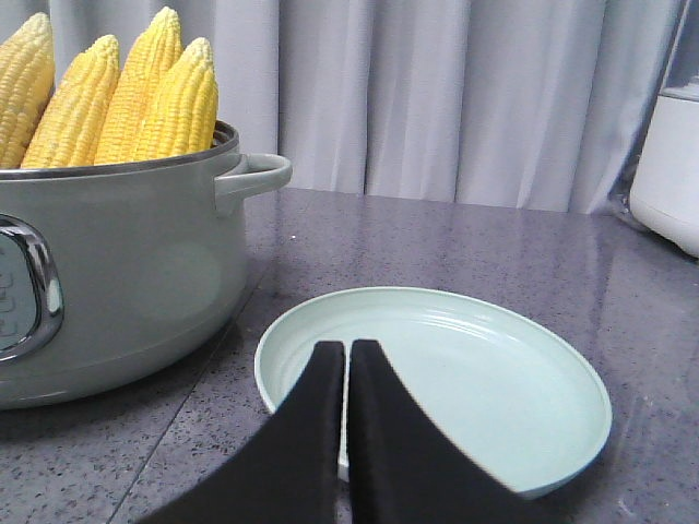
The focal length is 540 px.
### Is pixel x=667, y=431 out past 10 cm from the camera?
yes

### How far is pixel x=406, y=425 from where the picture was taken? Reply in plain English.
Close to 8.2 cm.

### what depth is pixel x=395, y=153 at
Reply in plain English.
Its depth is about 76.5 cm.

### From where the camera stands, is pixel x=321, y=66 or pixel x=501, y=369 closer? Reply in plain English.
The nearer one is pixel x=501, y=369.

### From the camera, how far is pixel x=394, y=205? Reply in plain English.
About 72.9 cm from the camera.

### Tell me how far into the scene pixel x=571, y=63 sits, measured from the camera. Reply in plain English.
About 68.6 cm from the camera.

### Straight-line distance, pixel x=571, y=63 to pixel x=394, y=205? Reply in plain English.
Best guess: 28.4 cm.

